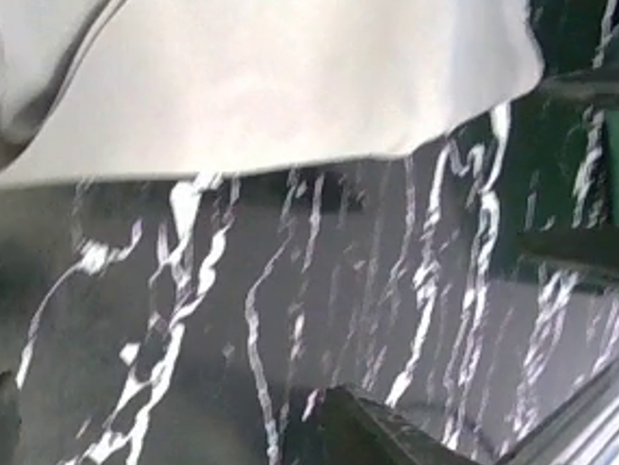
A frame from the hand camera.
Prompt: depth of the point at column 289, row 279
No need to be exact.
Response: Approximately 22 cm.

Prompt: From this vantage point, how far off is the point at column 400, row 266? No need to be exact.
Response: 28 cm or so.

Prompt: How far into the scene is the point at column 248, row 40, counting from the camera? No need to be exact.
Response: 17 cm.

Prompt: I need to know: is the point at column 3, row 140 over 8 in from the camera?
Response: No.

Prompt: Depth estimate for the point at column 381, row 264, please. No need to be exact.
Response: Estimated at 27 cm.

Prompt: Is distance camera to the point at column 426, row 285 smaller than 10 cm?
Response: No.

